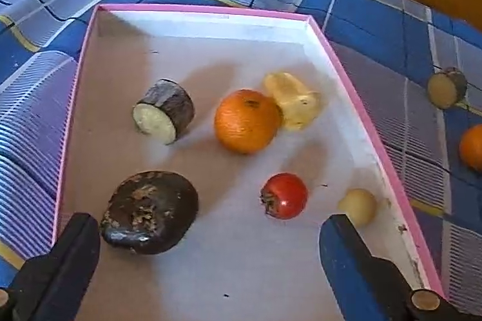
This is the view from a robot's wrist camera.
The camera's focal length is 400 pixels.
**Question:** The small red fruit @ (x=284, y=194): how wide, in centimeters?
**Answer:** 2.6 cm

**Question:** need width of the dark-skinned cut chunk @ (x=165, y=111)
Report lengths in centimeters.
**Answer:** 3.3 cm

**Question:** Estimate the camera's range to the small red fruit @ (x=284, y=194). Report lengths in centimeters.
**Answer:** 20.8 cm

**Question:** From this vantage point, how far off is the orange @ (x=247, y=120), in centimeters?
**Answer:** 23.2 cm

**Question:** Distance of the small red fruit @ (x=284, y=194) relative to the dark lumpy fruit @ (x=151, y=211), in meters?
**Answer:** 0.073 m

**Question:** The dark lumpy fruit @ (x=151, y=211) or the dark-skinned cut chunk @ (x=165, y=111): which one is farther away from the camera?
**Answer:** the dark-skinned cut chunk

